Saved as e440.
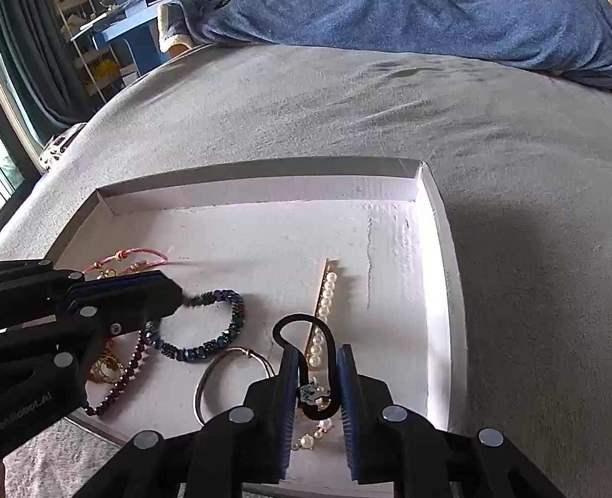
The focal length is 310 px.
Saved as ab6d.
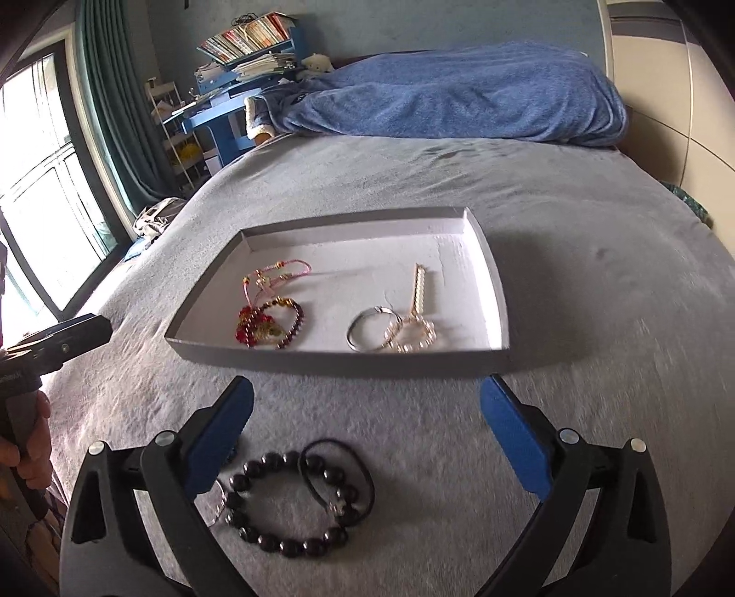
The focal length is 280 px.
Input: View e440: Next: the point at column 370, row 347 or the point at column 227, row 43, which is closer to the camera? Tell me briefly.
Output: Looks like the point at column 370, row 347.
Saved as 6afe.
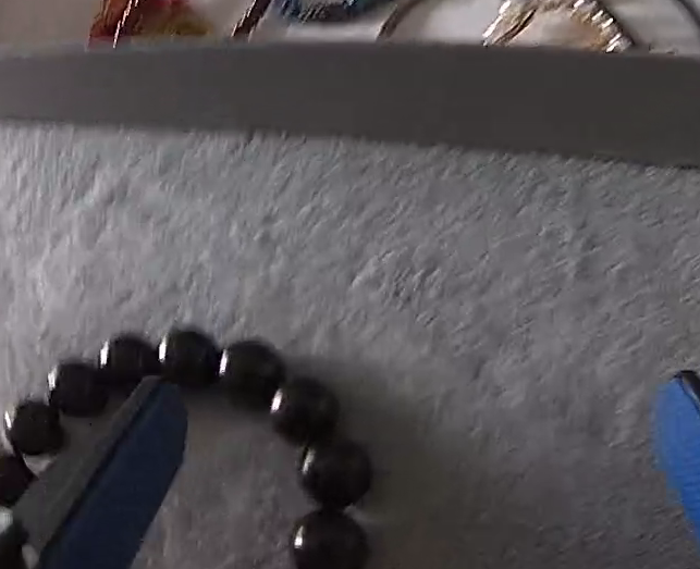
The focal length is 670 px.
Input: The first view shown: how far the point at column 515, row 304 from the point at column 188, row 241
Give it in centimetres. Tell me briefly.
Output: Roughly 22.4 centimetres.
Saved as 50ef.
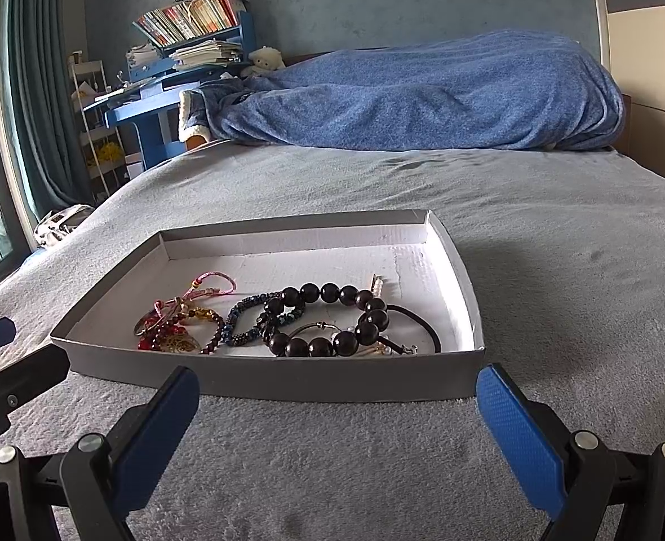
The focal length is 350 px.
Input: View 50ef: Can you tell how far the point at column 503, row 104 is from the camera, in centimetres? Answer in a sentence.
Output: It's roughly 77.5 centimetres from the lens.
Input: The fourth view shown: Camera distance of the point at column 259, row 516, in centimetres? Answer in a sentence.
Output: That's 12.2 centimetres.
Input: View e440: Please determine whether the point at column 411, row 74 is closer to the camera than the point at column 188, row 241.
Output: No.
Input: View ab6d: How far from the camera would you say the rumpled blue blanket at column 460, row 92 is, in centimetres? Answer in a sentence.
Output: It's 68.8 centimetres away.
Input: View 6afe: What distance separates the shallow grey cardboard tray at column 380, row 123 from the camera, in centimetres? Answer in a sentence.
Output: That's 16.3 centimetres.
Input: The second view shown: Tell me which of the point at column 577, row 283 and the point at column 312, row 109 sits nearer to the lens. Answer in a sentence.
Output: The point at column 577, row 283 is the nearer one.
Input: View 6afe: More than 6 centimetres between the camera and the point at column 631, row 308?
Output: Yes.
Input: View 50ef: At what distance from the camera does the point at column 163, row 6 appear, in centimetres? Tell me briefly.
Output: Around 134.5 centimetres.
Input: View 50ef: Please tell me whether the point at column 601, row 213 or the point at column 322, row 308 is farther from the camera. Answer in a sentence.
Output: The point at column 601, row 213 is further away.
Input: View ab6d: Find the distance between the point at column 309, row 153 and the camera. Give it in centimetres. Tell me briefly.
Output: Somewhere near 73.5 centimetres.
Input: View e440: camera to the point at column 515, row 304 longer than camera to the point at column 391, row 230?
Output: No.
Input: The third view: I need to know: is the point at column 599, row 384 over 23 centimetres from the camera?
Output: No.
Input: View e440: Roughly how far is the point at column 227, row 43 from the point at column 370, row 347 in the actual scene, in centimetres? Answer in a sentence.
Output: My estimate is 93.3 centimetres.
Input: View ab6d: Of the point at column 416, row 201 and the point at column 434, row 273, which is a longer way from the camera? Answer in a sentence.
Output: The point at column 416, row 201, it's more distant.
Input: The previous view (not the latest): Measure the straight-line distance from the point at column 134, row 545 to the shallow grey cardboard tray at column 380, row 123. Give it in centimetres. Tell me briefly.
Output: About 11.4 centimetres apart.
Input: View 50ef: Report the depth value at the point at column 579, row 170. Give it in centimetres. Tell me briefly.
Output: 57.2 centimetres or so.
